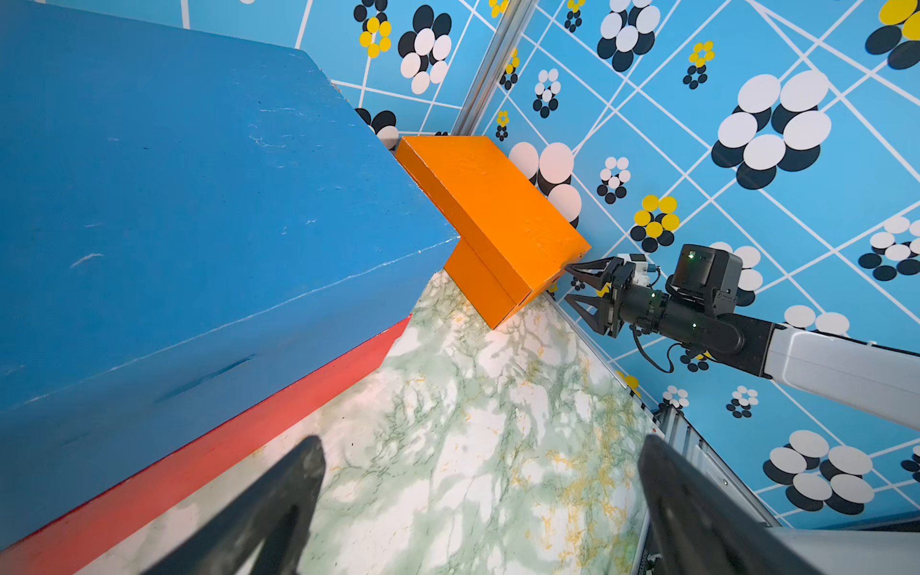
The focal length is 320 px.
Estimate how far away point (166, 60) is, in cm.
22.3
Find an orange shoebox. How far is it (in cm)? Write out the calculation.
Position in the image: (519, 244)
Endpoints: (421, 136), (543, 290)
Span in the image = √((543 − 421)² + (290 − 136)²) = 196 px
True span ≈ 34.1 cm
Depth = focal length × true span ÷ span in the image = 320 × 34.1 ÷ 196 = 55.7 cm
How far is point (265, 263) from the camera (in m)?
0.174
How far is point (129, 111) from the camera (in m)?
0.186
